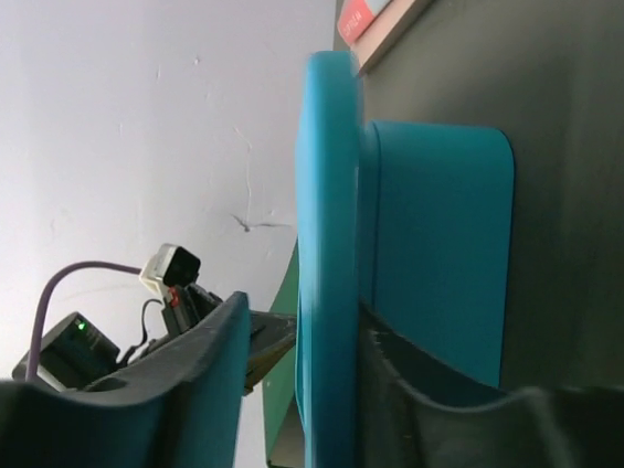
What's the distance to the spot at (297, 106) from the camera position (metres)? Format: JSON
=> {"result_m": 0.682}
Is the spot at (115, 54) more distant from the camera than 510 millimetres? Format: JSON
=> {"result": true}
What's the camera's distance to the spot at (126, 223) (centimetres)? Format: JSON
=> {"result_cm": 69.5}
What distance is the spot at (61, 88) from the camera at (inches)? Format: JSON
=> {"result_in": 25.1}
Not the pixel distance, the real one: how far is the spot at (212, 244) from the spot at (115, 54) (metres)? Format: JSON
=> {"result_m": 0.321}
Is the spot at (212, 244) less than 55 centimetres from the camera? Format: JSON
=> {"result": false}
